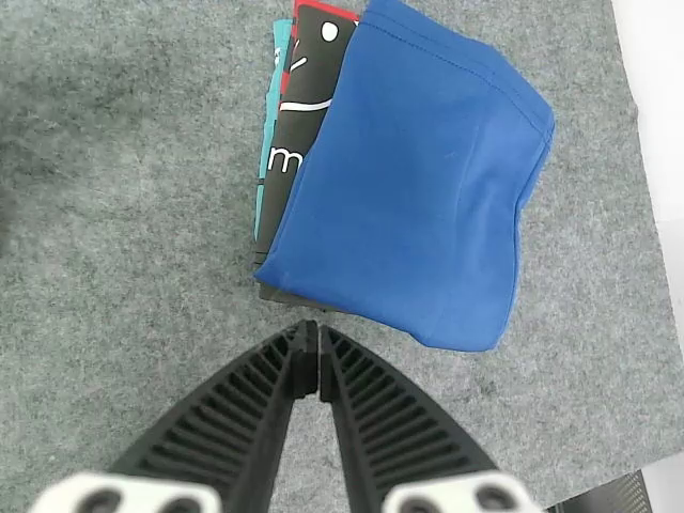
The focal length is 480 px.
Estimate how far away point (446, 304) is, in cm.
26.5
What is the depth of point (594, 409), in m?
0.39
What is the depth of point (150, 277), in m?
0.29
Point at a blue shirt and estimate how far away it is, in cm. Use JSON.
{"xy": [428, 182], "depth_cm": 26.8}
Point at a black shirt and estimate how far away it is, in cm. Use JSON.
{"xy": [311, 75], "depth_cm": 27.8}
